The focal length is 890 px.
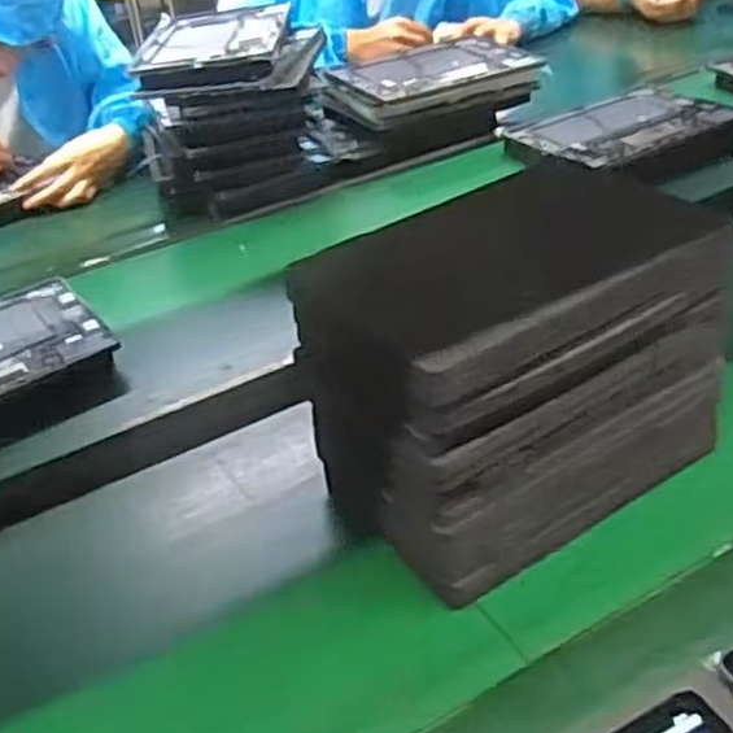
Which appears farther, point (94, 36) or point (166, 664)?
point (94, 36)

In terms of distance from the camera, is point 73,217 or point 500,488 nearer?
point 500,488

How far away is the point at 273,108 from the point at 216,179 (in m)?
0.113

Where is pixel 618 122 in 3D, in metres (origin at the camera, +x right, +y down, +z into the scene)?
(0.316, -0.308, 1.124)

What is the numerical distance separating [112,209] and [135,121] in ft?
0.443

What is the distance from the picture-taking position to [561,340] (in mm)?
511

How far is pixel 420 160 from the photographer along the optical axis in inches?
43.42

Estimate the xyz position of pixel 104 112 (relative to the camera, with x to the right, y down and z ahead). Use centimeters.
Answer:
(-37.0, -35.9, 121.6)

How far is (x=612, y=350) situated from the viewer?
1.807 feet

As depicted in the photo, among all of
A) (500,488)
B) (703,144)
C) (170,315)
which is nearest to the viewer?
(500,488)

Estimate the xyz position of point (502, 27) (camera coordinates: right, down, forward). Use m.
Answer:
(0.227, -0.566, 1.468)

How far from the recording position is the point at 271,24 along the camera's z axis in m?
1.067

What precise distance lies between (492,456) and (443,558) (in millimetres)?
71

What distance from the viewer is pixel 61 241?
3.566ft

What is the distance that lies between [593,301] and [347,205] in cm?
57.6

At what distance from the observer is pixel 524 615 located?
57.0cm

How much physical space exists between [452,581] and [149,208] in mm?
773

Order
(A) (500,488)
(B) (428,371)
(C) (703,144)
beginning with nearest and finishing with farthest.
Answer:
1. (B) (428,371)
2. (A) (500,488)
3. (C) (703,144)

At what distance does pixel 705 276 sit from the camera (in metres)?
0.568

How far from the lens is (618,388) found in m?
0.571

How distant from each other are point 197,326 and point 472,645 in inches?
17.79

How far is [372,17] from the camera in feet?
5.077

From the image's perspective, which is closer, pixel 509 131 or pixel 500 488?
pixel 500 488
